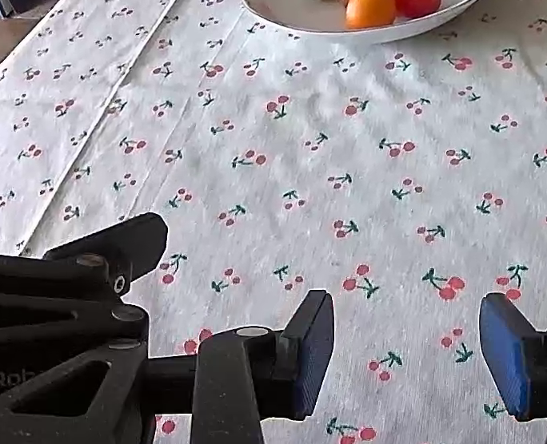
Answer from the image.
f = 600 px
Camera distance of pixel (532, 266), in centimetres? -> 23.7 centimetres
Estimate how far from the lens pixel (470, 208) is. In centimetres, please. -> 26.5 centimetres
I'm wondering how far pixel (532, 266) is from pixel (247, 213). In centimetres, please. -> 14.0 centimetres
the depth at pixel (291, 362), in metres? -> 0.101 metres
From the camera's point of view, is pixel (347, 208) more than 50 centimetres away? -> no
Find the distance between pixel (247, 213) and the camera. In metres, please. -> 0.300 metres
